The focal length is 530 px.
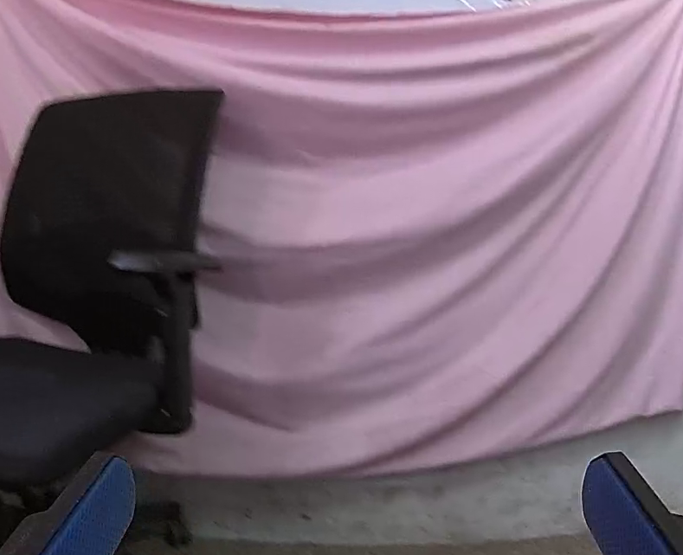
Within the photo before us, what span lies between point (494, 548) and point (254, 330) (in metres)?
0.78

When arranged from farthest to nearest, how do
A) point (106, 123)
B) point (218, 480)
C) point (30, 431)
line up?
1. point (218, 480)
2. point (106, 123)
3. point (30, 431)

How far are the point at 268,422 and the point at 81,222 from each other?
52.4 cm

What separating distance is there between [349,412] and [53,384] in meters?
0.58

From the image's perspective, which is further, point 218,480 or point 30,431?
point 218,480

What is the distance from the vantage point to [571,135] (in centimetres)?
101.7

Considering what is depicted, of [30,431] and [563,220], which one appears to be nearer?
[30,431]

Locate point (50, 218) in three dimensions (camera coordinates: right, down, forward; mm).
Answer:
(-533, -113, 869)

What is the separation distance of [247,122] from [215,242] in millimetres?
234

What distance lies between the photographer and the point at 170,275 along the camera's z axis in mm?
631

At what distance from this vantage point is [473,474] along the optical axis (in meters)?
1.13

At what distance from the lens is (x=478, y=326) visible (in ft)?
3.43

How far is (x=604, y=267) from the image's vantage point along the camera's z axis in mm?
1021

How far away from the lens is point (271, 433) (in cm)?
101.9

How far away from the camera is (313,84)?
963 millimetres

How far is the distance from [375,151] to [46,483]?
80.3 centimetres

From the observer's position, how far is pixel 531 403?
1.05 m

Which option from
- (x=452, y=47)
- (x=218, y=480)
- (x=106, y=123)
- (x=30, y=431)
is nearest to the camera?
(x=30, y=431)

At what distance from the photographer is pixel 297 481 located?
43.58 inches

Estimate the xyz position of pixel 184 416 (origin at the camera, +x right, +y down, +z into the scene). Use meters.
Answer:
(-0.221, 0.194, 0.709)

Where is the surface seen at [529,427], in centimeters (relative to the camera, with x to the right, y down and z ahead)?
(40.2, 31.8, 105.6)

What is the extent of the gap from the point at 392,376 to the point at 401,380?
20 mm
